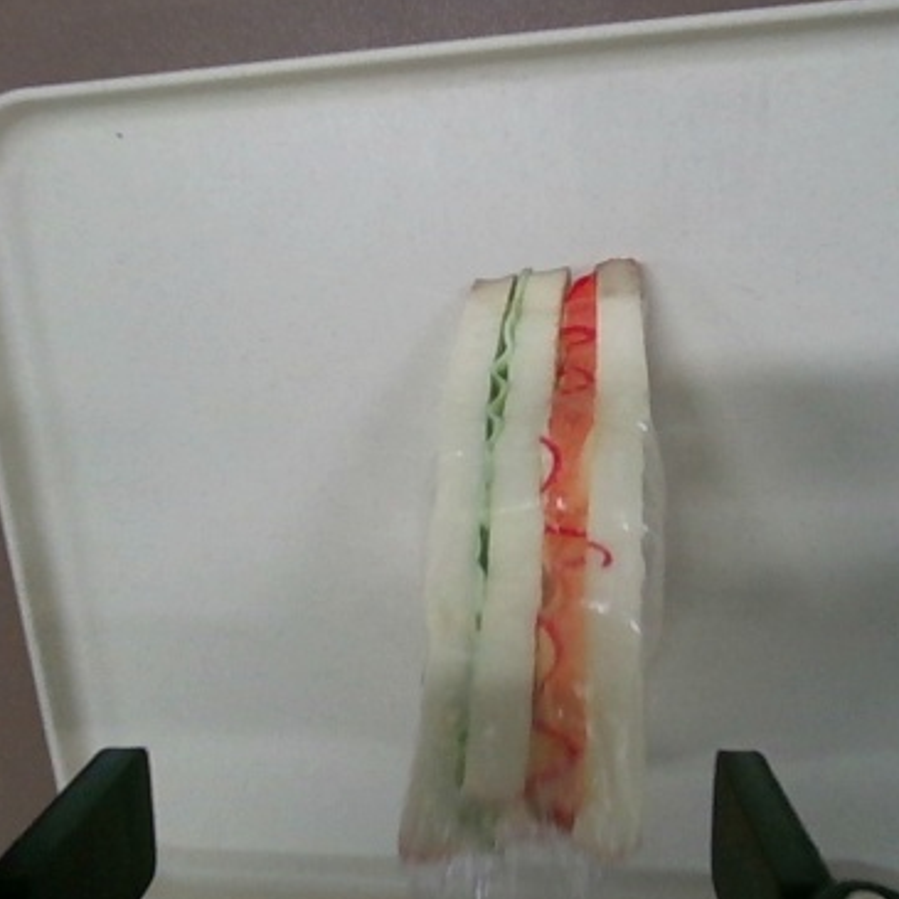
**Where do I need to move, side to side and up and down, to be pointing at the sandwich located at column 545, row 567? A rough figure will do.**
19mm to the right and 24mm up

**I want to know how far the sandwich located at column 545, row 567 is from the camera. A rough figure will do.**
196mm

